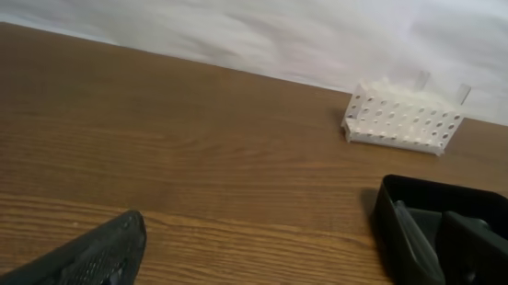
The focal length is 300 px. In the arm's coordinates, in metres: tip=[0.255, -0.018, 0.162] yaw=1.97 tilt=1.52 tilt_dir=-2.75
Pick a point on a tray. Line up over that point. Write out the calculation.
Tray: pixel (445, 198)
Where the gripper would land: below the picture
Offset right in the picture: about 0.233 m
Offset up in the picture: about 0.220 m
Picture right, in the arm's axes = (cos(yaw), sin(yaw)) = (cos(1.97), sin(1.97)) = (-0.389, 0.921)
Picture up, in the arm's axes = (-sin(yaw), cos(yaw)) = (-0.921, -0.389)
Move = offset right * picture right + offset up * picture up = 0.233 * (-0.389, 0.921) + 0.220 * (-0.921, -0.389) = (-0.293, 0.129) m
Goal = tip + move = (0.255, -0.018) + (-0.293, 0.129) = (-0.038, 0.111) m
Distance to move = sqrt((-0.293)^2 + 0.129^2) = 0.320 m
Lined up before moving (within 0.02 m)? 0.320 >= 0.02, so no
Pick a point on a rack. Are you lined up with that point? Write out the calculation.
Rack: pixel (402, 118)
Where the gripper would land: below the picture
Offset right in the picture: about 0.204 m
Offset up in the picture: about 0.359 m
Picture right, in the arm's axes = (cos(yaw), sin(yaw)) = (cos(1.97), sin(1.97)) = (-0.389, 0.921)
Picture up, in the arm's axes = (-sin(yaw), cos(yaw)) = (-0.921, -0.389)
Move = offset right * picture right + offset up * picture up = 0.204 * (-0.389, 0.921) + 0.359 * (-0.921, -0.389) = (-0.410, 0.048) m
Goal = tip + move = (0.255, -0.018) + (-0.410, 0.048) = (-0.155, 0.030) m
Distance to move = sqrt((-0.410)^2 + 0.048^2) = 0.413 m
Lined up (within 0.02 m)? 0.413 >= 0.02, so no
